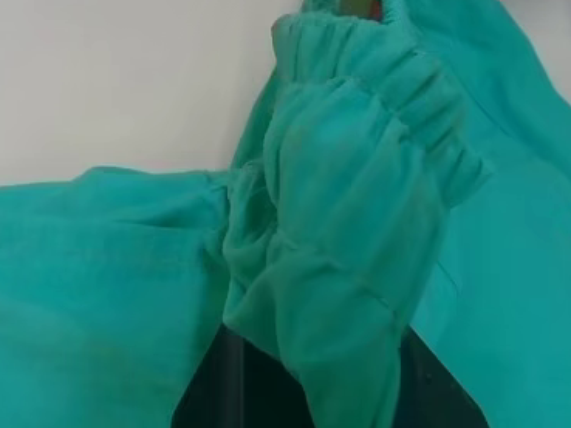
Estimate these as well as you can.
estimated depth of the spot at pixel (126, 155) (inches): 10.5
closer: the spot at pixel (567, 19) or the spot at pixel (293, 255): spot at pixel (293, 255)
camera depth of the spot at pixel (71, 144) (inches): 10.7
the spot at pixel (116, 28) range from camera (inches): 12.5
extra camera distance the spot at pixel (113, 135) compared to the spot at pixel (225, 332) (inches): 8.3
